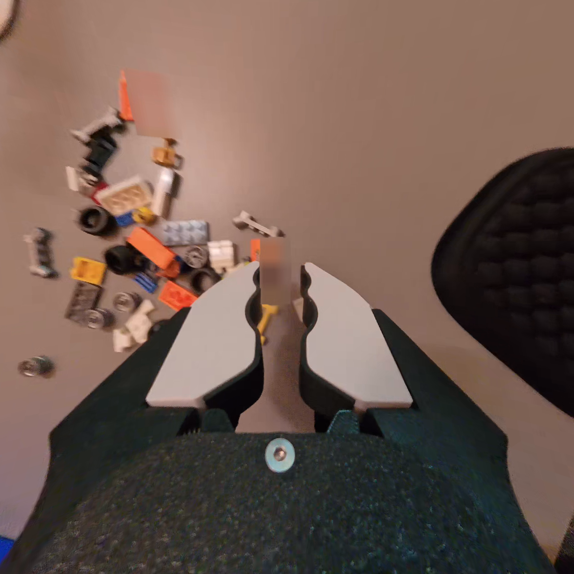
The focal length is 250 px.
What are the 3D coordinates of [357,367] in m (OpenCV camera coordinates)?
(0.020, 0.023, 0.072)

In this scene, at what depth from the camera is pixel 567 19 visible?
0.512ft

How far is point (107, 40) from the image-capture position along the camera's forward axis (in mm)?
170

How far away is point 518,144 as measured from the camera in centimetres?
16.3

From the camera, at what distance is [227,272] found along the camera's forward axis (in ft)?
0.572

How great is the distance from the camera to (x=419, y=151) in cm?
16.7

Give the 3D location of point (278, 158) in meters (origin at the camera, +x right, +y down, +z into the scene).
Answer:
(-0.006, -0.089, 0.171)

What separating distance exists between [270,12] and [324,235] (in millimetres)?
153

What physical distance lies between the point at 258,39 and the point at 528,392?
30.4 centimetres

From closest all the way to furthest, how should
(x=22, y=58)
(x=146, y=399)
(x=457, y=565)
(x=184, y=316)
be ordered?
(x=457, y=565)
(x=146, y=399)
(x=184, y=316)
(x=22, y=58)

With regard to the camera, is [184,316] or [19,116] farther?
[19,116]

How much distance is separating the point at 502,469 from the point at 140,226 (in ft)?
0.701

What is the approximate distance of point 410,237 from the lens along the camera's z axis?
171mm

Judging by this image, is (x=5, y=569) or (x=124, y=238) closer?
(x=5, y=569)

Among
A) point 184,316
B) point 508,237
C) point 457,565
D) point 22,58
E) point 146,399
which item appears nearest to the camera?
point 457,565

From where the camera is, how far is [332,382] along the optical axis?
2.67 inches

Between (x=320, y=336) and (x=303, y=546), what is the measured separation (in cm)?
5.0

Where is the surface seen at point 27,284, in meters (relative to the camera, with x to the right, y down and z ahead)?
(-0.197, -0.002, 0.186)

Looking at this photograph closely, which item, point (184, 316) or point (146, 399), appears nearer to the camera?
point (146, 399)

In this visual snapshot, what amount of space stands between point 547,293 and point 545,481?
13.7 cm

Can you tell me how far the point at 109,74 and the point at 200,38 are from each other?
6.9 cm

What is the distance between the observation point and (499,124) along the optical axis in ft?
0.534

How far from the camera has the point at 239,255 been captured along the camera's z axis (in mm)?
178
